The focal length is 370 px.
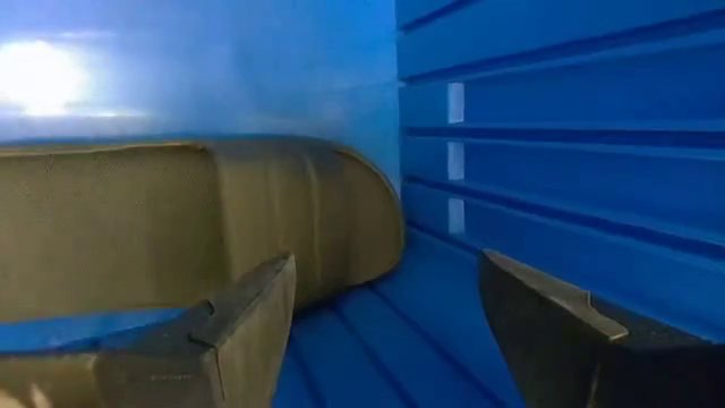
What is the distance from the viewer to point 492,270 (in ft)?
0.32

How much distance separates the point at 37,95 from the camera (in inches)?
6.12

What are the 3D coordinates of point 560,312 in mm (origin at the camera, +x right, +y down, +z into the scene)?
(39, 21, 72)

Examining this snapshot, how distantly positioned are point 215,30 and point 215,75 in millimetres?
21

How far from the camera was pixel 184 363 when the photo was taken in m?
0.05

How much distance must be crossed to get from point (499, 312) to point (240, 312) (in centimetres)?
6.4

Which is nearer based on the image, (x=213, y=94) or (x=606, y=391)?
(x=606, y=391)

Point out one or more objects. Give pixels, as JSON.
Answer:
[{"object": "dark slab", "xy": [194, 215]}]

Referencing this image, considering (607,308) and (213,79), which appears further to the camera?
(213,79)

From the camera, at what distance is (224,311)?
6.9 centimetres

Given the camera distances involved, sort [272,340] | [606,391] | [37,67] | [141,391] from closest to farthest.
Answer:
[141,391], [606,391], [272,340], [37,67]

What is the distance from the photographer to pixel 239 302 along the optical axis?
0.237 feet

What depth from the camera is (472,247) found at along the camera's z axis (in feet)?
0.61

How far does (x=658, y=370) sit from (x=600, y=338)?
10 millimetres

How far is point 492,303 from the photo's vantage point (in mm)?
98

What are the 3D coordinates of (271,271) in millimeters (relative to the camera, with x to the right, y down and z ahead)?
(-22, 16, 89)

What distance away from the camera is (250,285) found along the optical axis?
0.08 meters

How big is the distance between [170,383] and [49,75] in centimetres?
17.3
